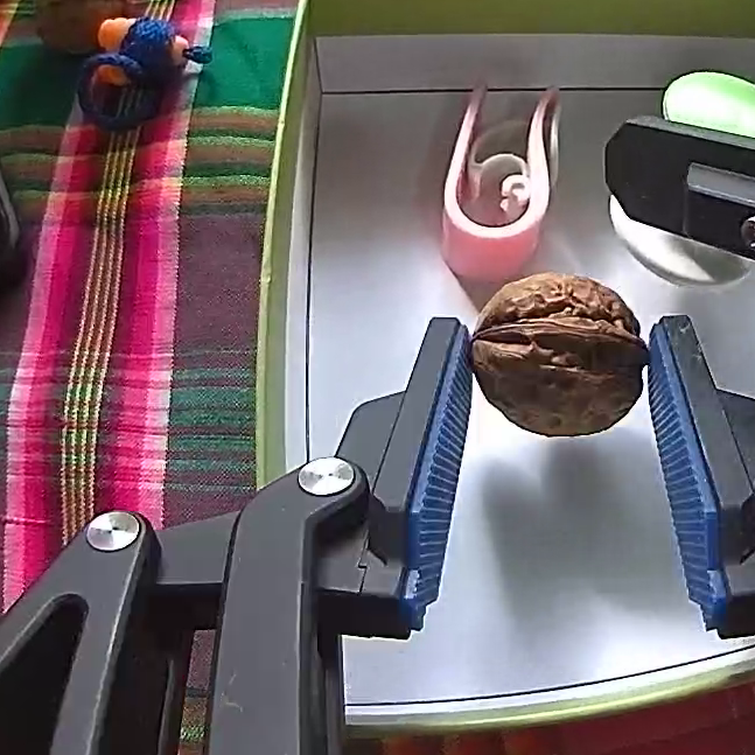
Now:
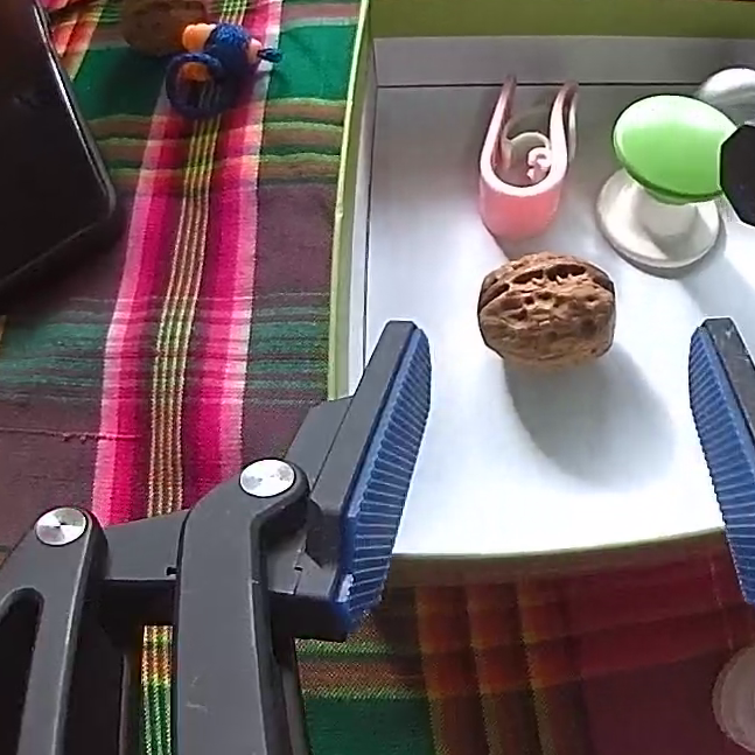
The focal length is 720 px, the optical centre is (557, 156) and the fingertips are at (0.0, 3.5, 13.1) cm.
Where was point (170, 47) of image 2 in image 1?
[86, 45]
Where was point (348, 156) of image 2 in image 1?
[280, 180]
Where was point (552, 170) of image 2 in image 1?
[532, 203]
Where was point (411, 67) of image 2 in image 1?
[361, 69]
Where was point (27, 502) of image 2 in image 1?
out of view
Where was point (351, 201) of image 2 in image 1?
[285, 235]
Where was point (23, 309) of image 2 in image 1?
out of view
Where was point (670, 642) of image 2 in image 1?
out of view
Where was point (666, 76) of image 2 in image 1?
[657, 80]
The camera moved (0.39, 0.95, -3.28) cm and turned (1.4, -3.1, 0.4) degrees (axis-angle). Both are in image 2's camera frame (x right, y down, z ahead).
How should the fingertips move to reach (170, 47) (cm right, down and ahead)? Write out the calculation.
Match in image 1: (86, 45)
Lens distortion: too large to triangulate
Depth: about 20.7 cm
Right of the camera: about -12.5 cm
Down from the camera: about -3.5 cm
Offset = (right, down, depth) - fingertips = (-12.5, -3.5, 20.7) - (0.0, 3.5, 13.1) = (-12.5, -7.0, 7.6) cm
Between the fingers? no
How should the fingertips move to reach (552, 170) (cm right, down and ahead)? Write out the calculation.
Match in image 1: (532, 203)
Lens distortion: small
Without the rotation = (532, 203) rotated by (-1.4, 3.1, -0.4) degrees = (571, 221)
Parallax in y = 221 - 170 = 51 px
Pixels from centre = 221 - 156 = 65 px
Depth = (focal length * move down - pixels from centre * move ahead) / parallax = (720 * 0.95 - 65 * (-3.28)) / 51 = (684 - (-213.2)) / 51 = 897.2 / 51 = 17.6 cm
Right of the camera = (x - centre x) * depth / focal length = (552 - 557) * 17.6 / 720 = -0.1 cm
Down from the camera = (y - centre y) * depth / focal length = (170 - 156) * 17.6 / 720 = 0.3 cm
Offset = (right, down, depth) - fingertips = (-0.1, 0.3, 17.6) - (0.0, 3.5, 13.1) = (-0.1, -3.2, 4.5) cm
Between the fingers? no
